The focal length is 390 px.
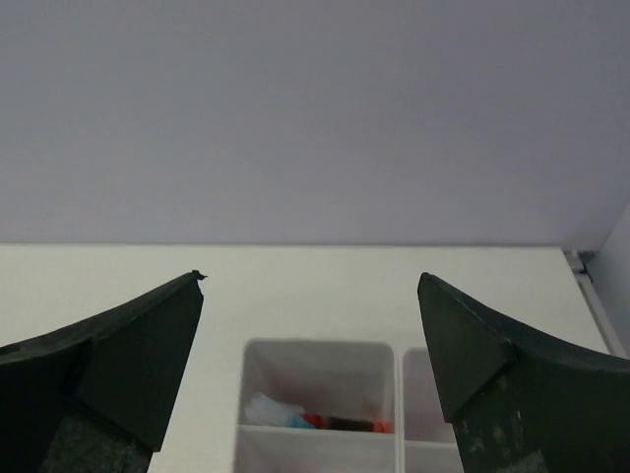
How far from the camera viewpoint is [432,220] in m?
0.44

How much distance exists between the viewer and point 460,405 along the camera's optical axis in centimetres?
10.5

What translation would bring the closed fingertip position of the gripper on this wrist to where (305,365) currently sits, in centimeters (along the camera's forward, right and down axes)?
(10.4, -0.6, 6.7)

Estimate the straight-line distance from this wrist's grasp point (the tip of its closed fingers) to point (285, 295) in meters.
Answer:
0.29

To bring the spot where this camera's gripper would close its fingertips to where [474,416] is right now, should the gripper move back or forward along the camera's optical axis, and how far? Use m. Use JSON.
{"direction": "back", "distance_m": 0.055}

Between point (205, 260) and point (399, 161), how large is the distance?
264 millimetres

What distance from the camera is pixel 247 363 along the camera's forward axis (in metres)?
0.24

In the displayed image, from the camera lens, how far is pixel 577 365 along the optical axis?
2.52 inches

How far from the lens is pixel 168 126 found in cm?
37.6

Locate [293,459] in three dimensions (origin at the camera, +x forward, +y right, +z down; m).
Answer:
(0.252, -0.020, 0.149)

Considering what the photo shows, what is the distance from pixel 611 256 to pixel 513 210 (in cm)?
12.4

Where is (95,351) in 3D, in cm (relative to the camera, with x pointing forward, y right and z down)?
(8.2, -4.9, 2.5)

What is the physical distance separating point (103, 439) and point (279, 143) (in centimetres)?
32.3

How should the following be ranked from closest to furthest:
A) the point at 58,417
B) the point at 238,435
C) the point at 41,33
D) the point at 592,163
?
the point at 58,417 → the point at 238,435 → the point at 41,33 → the point at 592,163

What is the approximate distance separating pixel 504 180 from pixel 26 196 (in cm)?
54.9

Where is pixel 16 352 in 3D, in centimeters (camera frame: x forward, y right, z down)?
(7.4, -6.0, 2.3)

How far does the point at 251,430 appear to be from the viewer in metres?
0.23

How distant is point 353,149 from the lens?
14.87 inches

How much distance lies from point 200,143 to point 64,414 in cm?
34.7

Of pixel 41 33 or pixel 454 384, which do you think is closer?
pixel 454 384

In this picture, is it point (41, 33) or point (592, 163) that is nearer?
point (41, 33)

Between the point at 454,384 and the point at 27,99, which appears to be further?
the point at 27,99

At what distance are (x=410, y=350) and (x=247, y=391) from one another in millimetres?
104

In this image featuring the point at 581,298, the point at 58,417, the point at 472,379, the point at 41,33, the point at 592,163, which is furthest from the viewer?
the point at 581,298

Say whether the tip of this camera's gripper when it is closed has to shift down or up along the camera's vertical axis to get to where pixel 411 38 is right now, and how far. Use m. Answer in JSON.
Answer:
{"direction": "up", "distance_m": 0.171}

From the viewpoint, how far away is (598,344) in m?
0.36

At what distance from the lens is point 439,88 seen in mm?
326
